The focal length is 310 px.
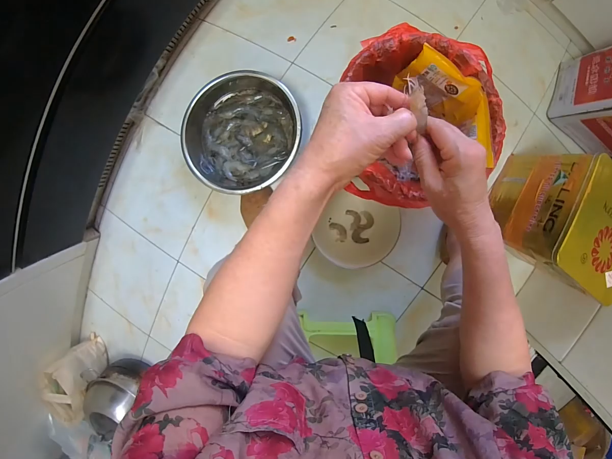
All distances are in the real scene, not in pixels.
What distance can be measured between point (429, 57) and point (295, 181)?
1.092ft

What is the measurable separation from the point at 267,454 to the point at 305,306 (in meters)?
0.62

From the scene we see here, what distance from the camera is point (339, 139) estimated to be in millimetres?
239

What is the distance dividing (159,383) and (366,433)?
187 millimetres

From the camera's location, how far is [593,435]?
0.64 m

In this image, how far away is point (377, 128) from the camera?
236 mm

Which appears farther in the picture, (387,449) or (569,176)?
(569,176)

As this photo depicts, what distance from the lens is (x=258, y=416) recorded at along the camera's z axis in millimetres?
218

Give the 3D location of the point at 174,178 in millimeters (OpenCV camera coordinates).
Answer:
(-354, -140, 786)

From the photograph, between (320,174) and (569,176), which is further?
(569,176)

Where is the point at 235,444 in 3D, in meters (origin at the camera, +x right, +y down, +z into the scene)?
(-0.058, 0.159, 0.191)

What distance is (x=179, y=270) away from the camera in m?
0.84

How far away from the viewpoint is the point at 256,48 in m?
0.70

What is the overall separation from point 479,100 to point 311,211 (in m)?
0.35

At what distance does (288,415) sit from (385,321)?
596 millimetres

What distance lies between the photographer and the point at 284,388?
27.2 centimetres

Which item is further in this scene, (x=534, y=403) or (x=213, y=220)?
(x=213, y=220)

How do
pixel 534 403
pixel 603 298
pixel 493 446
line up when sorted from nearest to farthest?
pixel 493 446 < pixel 534 403 < pixel 603 298

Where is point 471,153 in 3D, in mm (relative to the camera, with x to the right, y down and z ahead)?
(142, -69, 241)

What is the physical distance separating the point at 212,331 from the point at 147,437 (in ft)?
0.40

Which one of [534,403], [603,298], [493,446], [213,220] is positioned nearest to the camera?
[493,446]

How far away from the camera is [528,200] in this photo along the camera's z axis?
1.786 ft

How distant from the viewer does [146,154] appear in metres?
0.77
